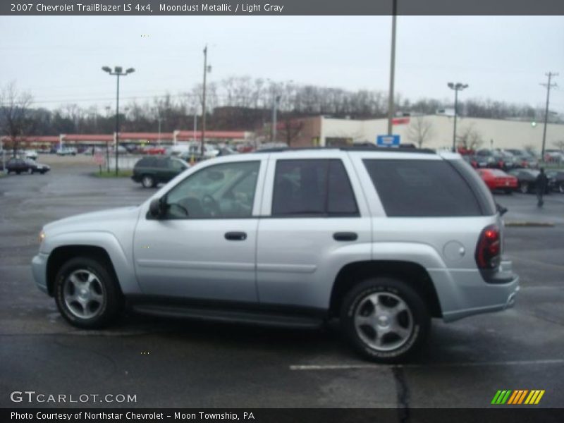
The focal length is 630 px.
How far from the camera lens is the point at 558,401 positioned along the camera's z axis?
4.78 m

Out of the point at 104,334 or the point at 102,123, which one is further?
the point at 102,123

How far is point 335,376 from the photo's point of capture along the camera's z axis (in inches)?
208

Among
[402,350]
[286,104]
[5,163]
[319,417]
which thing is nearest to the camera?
[319,417]

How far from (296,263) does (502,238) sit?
72.9 inches

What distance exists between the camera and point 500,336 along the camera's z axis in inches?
261

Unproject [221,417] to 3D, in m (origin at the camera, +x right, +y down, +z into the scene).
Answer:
(-0.42, 1.43, 4.42)

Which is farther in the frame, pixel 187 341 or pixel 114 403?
pixel 187 341

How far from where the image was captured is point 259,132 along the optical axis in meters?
68.3

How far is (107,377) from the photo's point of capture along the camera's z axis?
5.12 m

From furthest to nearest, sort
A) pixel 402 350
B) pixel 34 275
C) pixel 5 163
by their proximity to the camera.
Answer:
pixel 5 163 → pixel 34 275 → pixel 402 350

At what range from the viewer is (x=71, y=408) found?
4504mm

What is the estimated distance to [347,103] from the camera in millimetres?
76312

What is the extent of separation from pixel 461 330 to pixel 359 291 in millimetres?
1894

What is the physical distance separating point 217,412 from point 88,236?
2.63 metres

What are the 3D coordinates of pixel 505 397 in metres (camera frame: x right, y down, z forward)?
(1.72, 1.43, 4.86)

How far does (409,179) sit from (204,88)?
40602mm

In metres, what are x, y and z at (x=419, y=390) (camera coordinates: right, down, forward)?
(1.09, 1.42, 4.99)

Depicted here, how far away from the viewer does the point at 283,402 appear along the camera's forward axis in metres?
4.70

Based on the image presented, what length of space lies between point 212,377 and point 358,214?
1.87 metres

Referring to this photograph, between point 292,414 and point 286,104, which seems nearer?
point 292,414

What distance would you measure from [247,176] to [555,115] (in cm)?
7799

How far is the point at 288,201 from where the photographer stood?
19.1 ft
